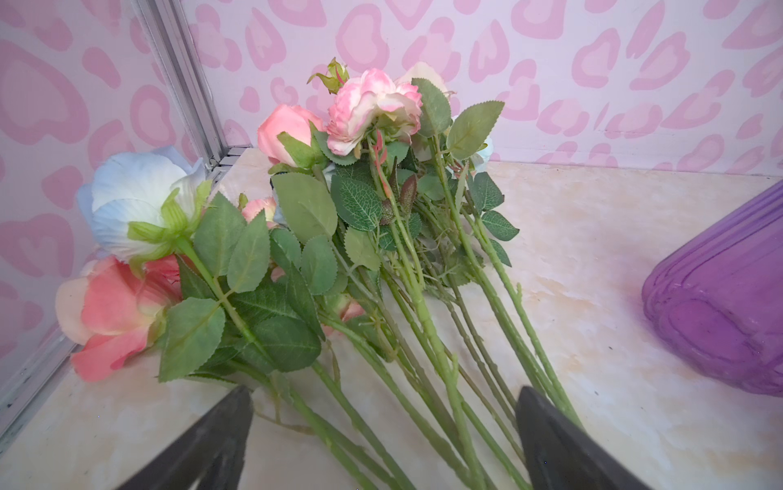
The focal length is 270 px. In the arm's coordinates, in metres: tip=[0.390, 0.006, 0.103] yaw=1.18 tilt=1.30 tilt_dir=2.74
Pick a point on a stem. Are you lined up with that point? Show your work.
Stem: at (357, 421)
Going straight down, the gripper lands at: (376, 462)
Offset right in the image ≈ -0.012 m
Offset up in the image ≈ 0.017 m
Image right, in the arm's axes = (cos(yaw), sin(yaw)) = (cos(1.18), sin(1.18)) = (0.381, 0.925)
Image up, in the arm's axes = (-sin(yaw), cos(yaw)) = (-0.925, 0.381)
Move = offset right * image right + offset up * image up = -0.012 * (0.381, 0.925) + 0.017 * (-0.925, 0.381) = (-0.020, -0.005) m
Goal = tip + move = (0.390, 0.006) + (-0.020, -0.005) = (0.370, 0.001) m
Length of the move = sqrt((-0.020)^2 + (-0.005)^2) = 0.021 m
Lined up (within 0.02 m)? 0.021 >= 0.02, so no
